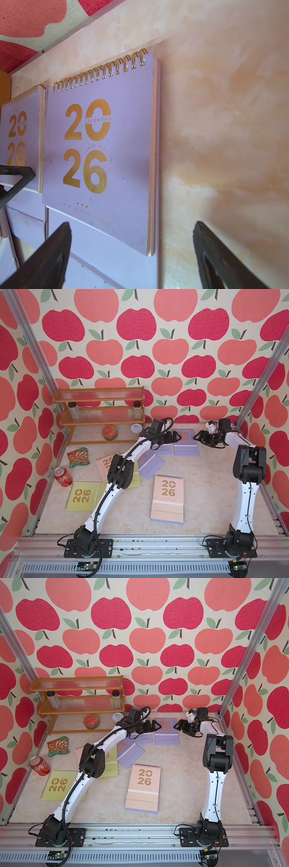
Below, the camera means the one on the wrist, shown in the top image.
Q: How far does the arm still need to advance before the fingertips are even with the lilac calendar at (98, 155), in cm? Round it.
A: 7
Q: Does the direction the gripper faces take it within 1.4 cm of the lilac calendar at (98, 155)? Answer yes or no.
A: No.
